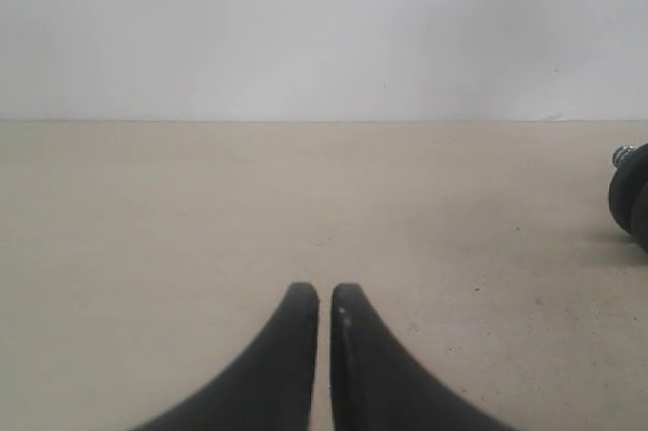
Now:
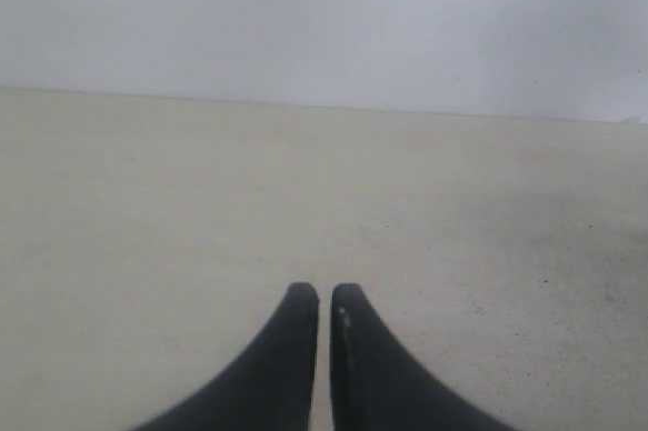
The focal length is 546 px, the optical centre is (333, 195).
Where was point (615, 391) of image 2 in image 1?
[547, 399]
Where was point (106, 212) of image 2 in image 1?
[14, 254]
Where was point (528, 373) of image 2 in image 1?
[463, 389]
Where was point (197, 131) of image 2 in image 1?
[116, 156]
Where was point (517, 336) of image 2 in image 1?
[451, 350]
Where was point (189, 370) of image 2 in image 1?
[107, 425]
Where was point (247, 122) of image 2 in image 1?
[171, 143]
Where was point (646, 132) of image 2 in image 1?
[567, 130]
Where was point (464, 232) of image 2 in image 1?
[396, 245]
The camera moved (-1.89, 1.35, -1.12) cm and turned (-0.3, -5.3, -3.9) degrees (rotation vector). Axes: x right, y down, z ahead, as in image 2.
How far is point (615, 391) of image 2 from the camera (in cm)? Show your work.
In image 1: (547, 399)
Lens distortion: small
Without the rotation = (547, 399) rotated by (0.3, 5.3, 3.9) degrees = (592, 420)
Disparity in y = 420 - 391 = 29 px
Pixels from centre = 420 - 195 = 225 px
Depth = (focal length * move down - pixels from centre * move ahead) / disparity = (546 * 1.35 - 225 * (-1.12)) / 29 = (737.1 - (-252)) / 29 = 989.1 / 29 = 34.1 cm
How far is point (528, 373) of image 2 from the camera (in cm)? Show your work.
In image 1: (463, 389)
Lens distortion: small
Without the rotation = (463, 389) rotated by (0.3, 5.3, 3.9) degrees = (503, 401)
Disparity in y = 401 - 373 = 28 px
Pixels from centre = 401 - 195 = 206 px
Depth = (focal length * move down - pixels from centre * move ahead) / disparity = (546 * 1.35 - 206 * (-1.12)) / 28 = (737.1 - (-230.72)) / 28 = 967.82 / 28 = 34.6 cm
